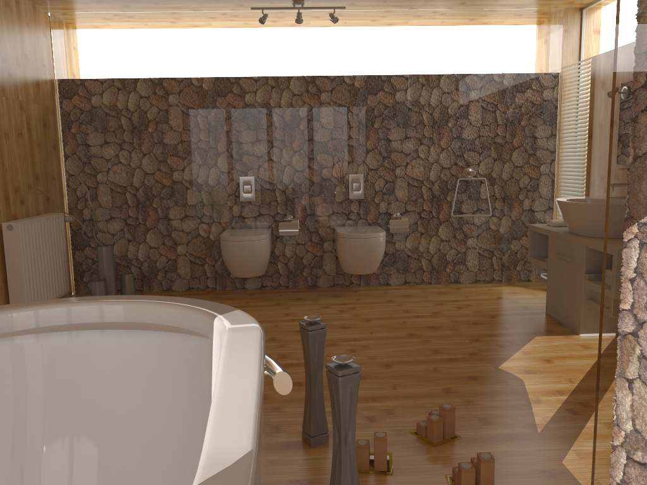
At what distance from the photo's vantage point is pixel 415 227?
4.61 metres

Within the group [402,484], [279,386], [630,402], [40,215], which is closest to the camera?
[279,386]

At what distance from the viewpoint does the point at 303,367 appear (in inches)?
113

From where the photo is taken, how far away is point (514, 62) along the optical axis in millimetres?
4456

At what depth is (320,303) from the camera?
4.15 metres

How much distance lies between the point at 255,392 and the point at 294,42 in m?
3.84

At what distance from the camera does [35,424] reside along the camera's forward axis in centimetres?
140

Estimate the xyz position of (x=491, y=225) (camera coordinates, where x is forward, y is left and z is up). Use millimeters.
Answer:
(4635, -1388, 144)

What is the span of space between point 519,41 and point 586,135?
35.9 inches

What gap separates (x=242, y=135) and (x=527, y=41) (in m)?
2.38

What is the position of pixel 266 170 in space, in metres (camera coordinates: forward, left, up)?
(4.50, 0.45, 0.58)

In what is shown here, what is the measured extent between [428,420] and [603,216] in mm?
1811

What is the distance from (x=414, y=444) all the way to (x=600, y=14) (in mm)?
3660

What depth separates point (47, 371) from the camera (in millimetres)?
1418

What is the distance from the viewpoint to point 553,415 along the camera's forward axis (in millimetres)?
2277

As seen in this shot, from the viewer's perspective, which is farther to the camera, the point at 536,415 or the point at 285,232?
the point at 285,232

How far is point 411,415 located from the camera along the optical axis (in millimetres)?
2305

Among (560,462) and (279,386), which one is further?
(560,462)

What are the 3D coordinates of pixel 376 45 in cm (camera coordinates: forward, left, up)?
(439, -41, 154)

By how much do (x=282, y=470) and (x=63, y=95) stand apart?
363cm

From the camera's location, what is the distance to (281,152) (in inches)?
176

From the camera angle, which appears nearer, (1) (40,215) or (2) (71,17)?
(1) (40,215)

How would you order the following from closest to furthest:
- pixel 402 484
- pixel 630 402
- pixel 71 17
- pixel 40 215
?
pixel 630 402
pixel 402 484
pixel 40 215
pixel 71 17
